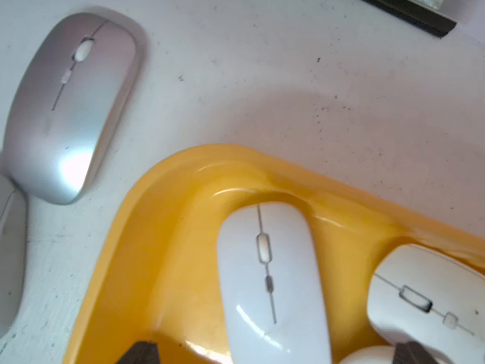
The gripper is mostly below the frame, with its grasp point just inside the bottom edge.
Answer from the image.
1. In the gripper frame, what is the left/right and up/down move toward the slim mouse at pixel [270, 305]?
0.3 inches left, then 1.9 inches down
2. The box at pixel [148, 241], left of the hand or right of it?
left
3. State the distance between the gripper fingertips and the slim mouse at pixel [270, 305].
~3.3 inches
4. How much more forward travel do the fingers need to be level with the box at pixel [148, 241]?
~3.2 inches
